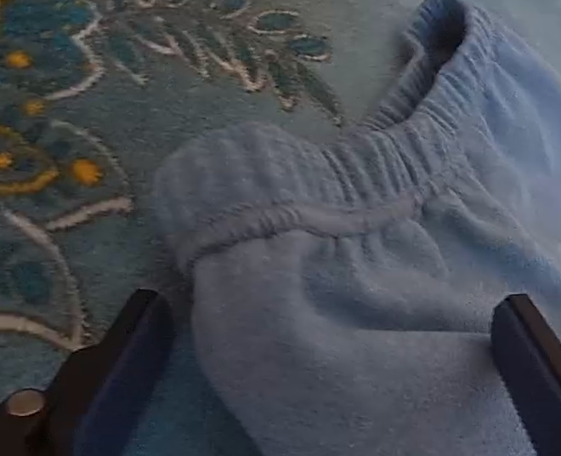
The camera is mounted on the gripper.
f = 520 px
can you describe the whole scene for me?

a light blue soft garment with a gathered elastic waistband lies on a teal patterned carpet with leaf and flower shapes in cream and yellow. two dark gripper fingers reach in from the lower left and right edges. the light is fairly dim.

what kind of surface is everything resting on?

a teal floral carpet

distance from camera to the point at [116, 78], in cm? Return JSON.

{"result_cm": 14.8}

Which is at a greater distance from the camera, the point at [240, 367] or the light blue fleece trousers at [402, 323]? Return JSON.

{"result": "light blue fleece trousers at [402, 323]"}

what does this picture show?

a gripper's dark fingers are on either side of a light blue garment with an elastic waistband, lying on a patterned carpet.

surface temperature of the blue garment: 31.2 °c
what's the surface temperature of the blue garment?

31.2 °c

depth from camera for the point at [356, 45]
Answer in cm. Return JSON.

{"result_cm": 21.5}

